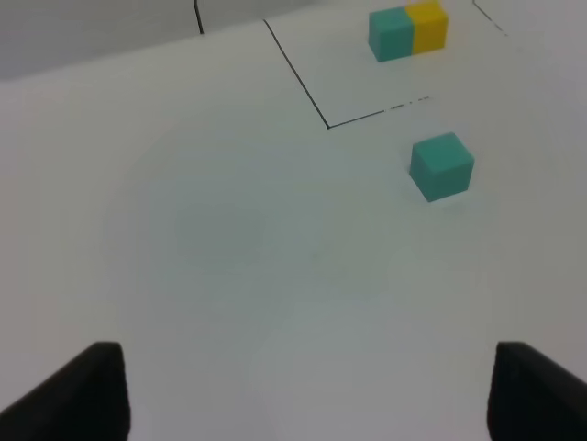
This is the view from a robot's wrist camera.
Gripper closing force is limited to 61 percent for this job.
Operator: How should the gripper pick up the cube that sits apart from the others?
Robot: Grip it by two opposite sides.
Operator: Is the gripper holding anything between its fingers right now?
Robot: No, it's empty.
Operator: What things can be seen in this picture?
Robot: Some small coloured cubes, thin black lines on a pale surface, and two dark gripper fingers.
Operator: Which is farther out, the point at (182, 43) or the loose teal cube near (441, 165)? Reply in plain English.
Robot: Farther: the point at (182, 43)
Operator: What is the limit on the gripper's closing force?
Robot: 61 percent
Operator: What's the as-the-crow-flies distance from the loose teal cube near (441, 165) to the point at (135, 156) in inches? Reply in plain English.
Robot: approx 12.0 in
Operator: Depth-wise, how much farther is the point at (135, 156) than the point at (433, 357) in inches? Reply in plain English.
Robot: About 6.4 in further away.
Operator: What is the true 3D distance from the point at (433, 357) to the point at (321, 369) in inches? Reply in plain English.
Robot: Around 3.2 in.
